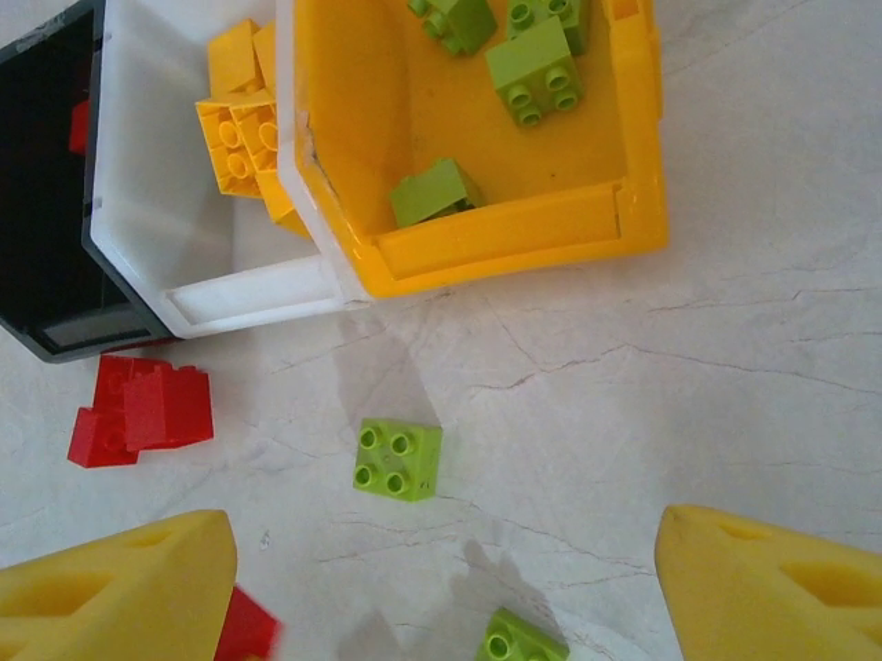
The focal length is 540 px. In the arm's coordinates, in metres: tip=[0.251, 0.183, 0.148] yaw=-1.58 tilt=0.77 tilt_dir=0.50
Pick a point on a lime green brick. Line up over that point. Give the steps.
Lime green brick: at (443, 192)
Spot straight below the gripper: (590, 482)
Gap right in the picture ≈ -0.043 m
Gap up in the picture ≈ 0.115 m
Picture right, in the arm's axes = (cos(yaw), sin(yaw)) = (cos(-1.58), sin(-1.58)) = (-0.009, -1.000)
Picture up, in the arm's axes = (-sin(yaw), cos(yaw)) = (1.000, -0.009)
Move = gap right * picture right + gap up * picture up = -0.043 * (-0.009, -1.000) + 0.115 * (1.000, -0.009) = (0.115, 0.042) m
Goal = tip + move = (0.251, 0.183) + (0.115, 0.042) = (0.366, 0.225) m
Distance to move = sqrt(0.115^2 + 0.042^2) = 0.122 m
Lined up to begin with (within 0.02 m)? 0.122 >= 0.02, so no
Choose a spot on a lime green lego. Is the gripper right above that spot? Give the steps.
Lime green lego: at (396, 464)
Spot straight below the gripper: (590, 482)
Gap right in the picture ≈ -0.076 m
Gap up in the picture ≈ 0.006 m
Picture right, in the arm's axes = (cos(yaw), sin(yaw)) = (cos(-1.58), sin(-1.58)) = (-0.009, -1.000)
Picture up, in the arm's axes = (-sin(yaw), cos(yaw)) = (1.000, -0.009)
Move = gap right * picture right + gap up * picture up = -0.076 * (-0.009, -1.000) + 0.006 * (1.000, -0.009) = (0.007, 0.076) m
Goal = tip + move = (0.251, 0.183) + (0.007, 0.076) = (0.258, 0.259) m
Distance to move = sqrt(0.007^2 + 0.076^2) = 0.076 m
Lined up (within 0.02 m)? 0.076 >= 0.02, so no
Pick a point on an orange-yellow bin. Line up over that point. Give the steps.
Orange-yellow bin: at (353, 69)
Spot straight below the gripper: (590, 482)
Gap right in the picture ≈ -0.075 m
Gap up in the picture ≈ 0.168 m
Picture right, in the arm's axes = (cos(yaw), sin(yaw)) = (cos(-1.58), sin(-1.58)) = (-0.009, -1.000)
Picture up, in the arm's axes = (-sin(yaw), cos(yaw)) = (1.000, -0.009)
Move = gap right * picture right + gap up * picture up = -0.075 * (-0.009, -1.000) + 0.168 * (1.000, -0.009) = (0.169, 0.073) m
Goal = tip + move = (0.251, 0.183) + (0.169, 0.073) = (0.420, 0.256) m
Distance to move = sqrt(0.169^2 + 0.073^2) = 0.184 m
Lined up to begin with (within 0.02 m)? 0.184 >= 0.02, so no
